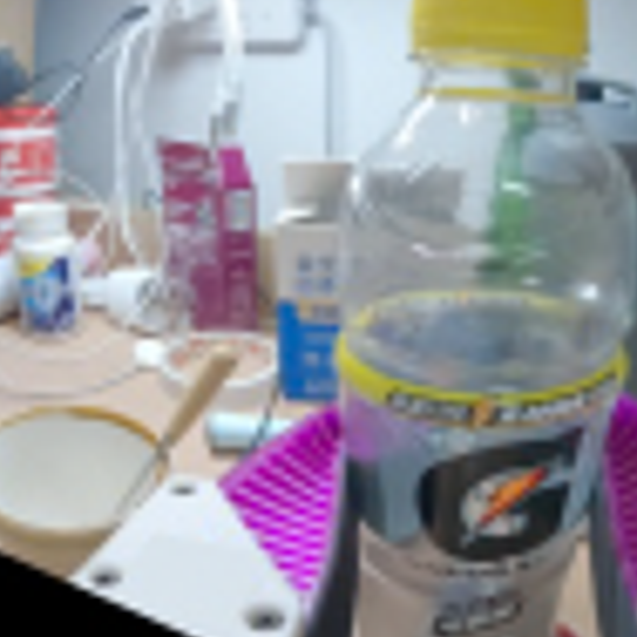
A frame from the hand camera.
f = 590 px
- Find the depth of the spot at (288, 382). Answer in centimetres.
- Around 42.2 centimetres.
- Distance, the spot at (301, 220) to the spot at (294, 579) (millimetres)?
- Around 316 millimetres.
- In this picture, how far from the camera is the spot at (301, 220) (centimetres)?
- Around 38.5 centimetres.
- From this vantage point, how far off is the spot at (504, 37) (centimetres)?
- Around 9.0 centimetres.
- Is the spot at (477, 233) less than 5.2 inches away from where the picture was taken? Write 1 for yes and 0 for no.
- 1
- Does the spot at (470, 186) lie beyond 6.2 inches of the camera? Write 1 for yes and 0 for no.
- 0
